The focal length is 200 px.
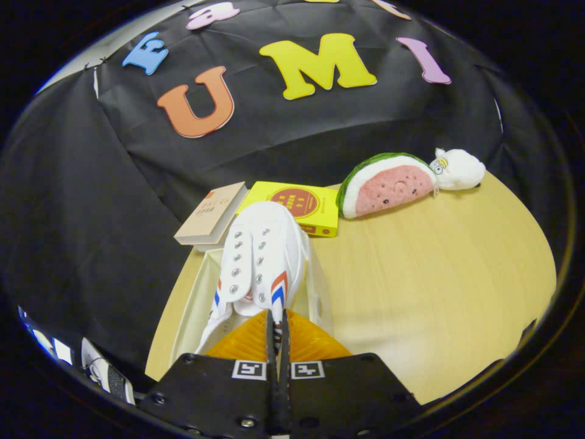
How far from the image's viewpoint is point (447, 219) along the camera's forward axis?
38.7cm

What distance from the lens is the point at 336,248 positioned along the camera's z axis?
447mm

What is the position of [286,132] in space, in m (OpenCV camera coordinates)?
(-0.018, -0.369, 0.661)

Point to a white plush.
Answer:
(457, 169)

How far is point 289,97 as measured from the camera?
1.873 ft

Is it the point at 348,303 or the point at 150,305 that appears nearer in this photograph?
the point at 348,303

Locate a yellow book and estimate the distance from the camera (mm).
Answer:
(301,206), 510 mm

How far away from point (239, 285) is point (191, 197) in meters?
0.834

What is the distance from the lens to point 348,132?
2.116 feet

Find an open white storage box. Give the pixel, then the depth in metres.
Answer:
(191, 299), 0.244 metres

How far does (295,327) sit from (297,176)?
2.353 feet

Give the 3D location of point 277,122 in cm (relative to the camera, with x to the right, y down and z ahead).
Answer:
(-5.0, -40.9, 63.5)

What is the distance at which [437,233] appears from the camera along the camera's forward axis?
37.3 centimetres

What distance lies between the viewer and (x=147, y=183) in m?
0.744

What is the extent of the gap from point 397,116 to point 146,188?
1149 millimetres

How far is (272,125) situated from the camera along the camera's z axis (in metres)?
0.643

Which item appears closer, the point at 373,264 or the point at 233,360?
the point at 233,360

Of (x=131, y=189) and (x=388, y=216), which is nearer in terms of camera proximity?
(x=388, y=216)

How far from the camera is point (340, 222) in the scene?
0.520 m

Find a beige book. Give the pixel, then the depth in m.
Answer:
(209,214), 0.537 m

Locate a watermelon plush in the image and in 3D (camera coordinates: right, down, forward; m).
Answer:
[387,186], at (0.233, -0.094, 0.437)

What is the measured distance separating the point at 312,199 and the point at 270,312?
43.6cm

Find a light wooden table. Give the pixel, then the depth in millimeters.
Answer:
(436, 286), 284 millimeters
